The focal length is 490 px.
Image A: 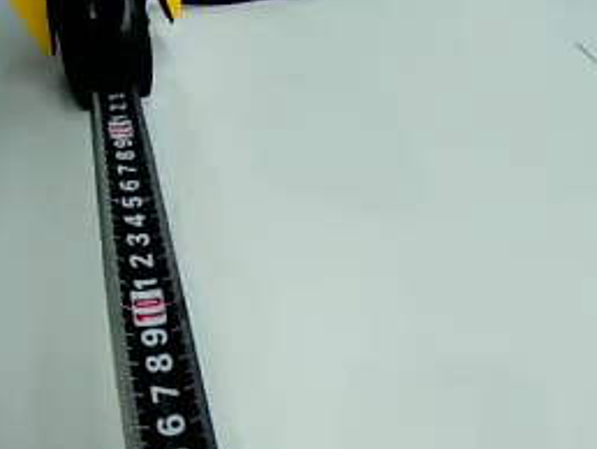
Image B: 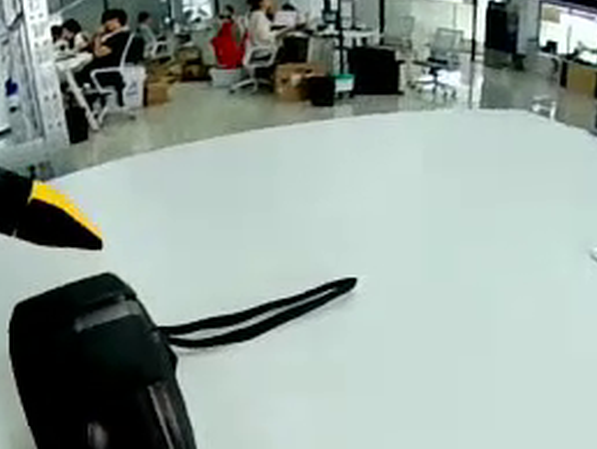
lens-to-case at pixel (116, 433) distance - 10.4 cm
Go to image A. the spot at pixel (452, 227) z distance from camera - 19.4 cm
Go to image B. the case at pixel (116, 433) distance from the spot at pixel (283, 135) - 55.5 cm
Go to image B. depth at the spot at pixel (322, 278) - 29.9 cm
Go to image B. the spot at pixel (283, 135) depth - 63.3 cm
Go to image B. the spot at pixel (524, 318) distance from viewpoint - 26.7 cm
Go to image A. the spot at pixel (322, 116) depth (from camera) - 23.4 cm
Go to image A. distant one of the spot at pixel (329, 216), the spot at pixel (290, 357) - the spot at pixel (329, 216)
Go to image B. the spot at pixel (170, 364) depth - 12.0 cm
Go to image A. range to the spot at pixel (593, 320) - 17.4 cm
